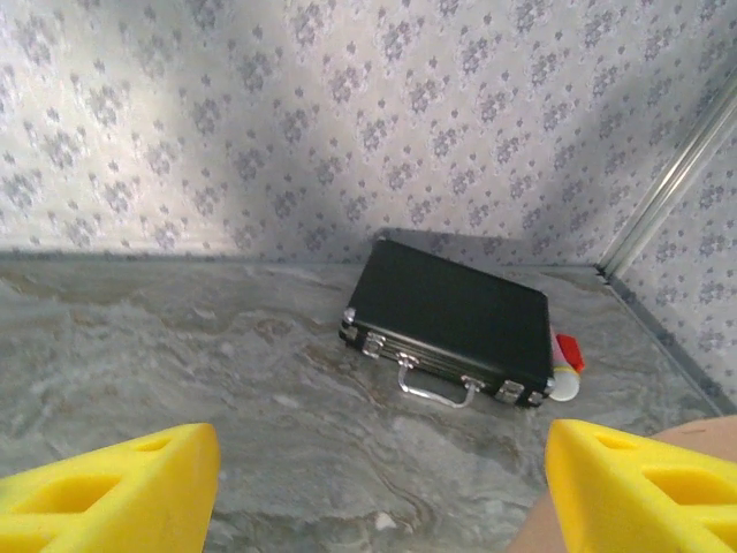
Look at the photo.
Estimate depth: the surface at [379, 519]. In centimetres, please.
47.7cm
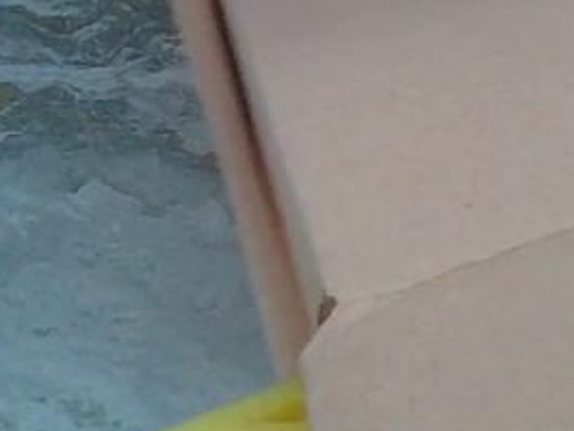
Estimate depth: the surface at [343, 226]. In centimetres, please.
7.3cm
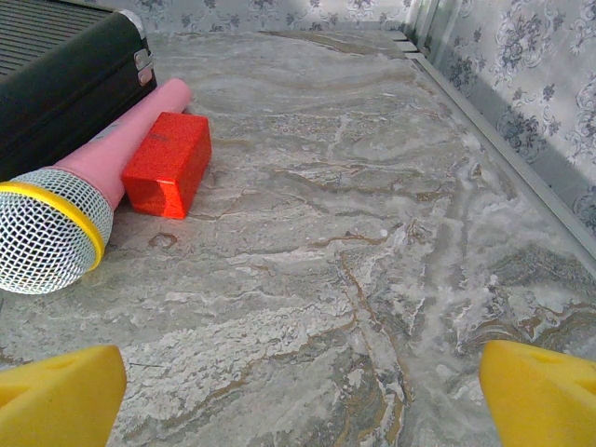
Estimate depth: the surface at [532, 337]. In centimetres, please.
17.5cm
